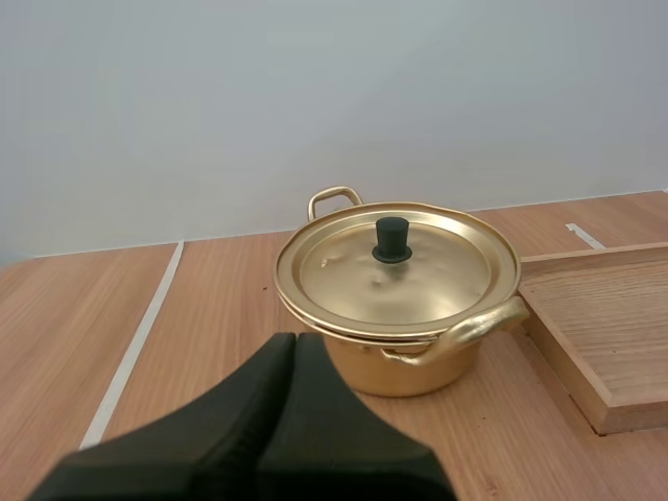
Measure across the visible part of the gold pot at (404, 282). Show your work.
Real size ≈ 18.7 cm
Opposite edges: (322, 191), (472, 363)
Size in pixels = √((472 − 322)² + (363 − 191)²) = 228 px
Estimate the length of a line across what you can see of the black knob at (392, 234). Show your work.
Real size ≈ 3.1 cm
Opposite edges: (392, 217), (392, 263)
Size in pixels = 263 − 217 = 46 px
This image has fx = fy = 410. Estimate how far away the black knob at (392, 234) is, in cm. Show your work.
Depth = focal length × real size / size in pixels = 410 × 3.1 / 46 = 27.6 cm
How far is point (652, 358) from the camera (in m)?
0.277
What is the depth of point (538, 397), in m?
0.267
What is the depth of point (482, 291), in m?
0.257
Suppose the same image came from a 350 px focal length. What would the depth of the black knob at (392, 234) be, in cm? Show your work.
Depth = focal length × real size / size in pixels = 350 × 3.1 / 46 = 23.6 cm
